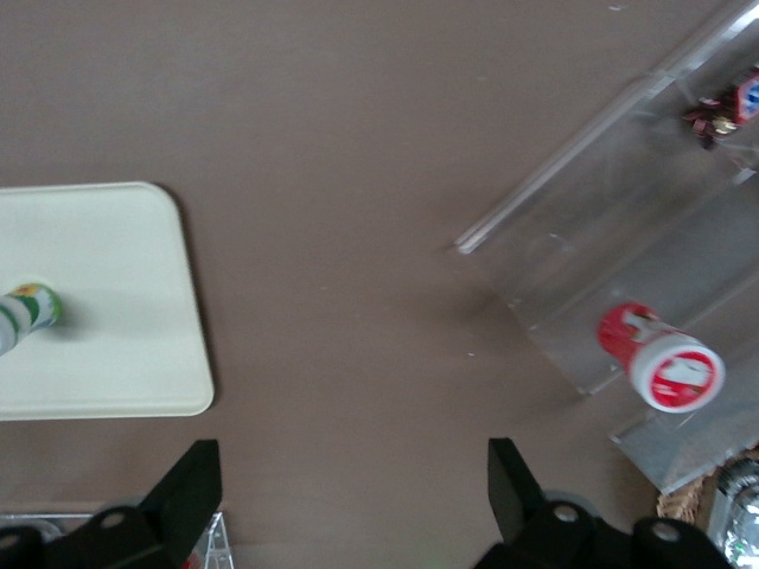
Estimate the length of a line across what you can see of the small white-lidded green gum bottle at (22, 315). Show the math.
Actual span ~ 4.4 cm
Edge pixels: (9, 292), (32, 331)
Apparent span = sqrt((32 - 9)**2 + (331 - 292)**2) = 45 px
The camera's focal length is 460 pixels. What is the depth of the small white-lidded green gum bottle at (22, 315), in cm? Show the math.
Distance from the camera = focal length * actual span / apparent span = 460 * 4.4 / 45 = 45.0 cm
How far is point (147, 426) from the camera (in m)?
0.546
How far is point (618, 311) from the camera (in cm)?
37.8
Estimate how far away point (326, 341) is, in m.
0.501
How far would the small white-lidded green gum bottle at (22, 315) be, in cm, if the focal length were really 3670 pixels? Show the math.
Distance from the camera = focal length * actual span / apparent span = 3670 * 4.4 / 45 = 358.8 cm
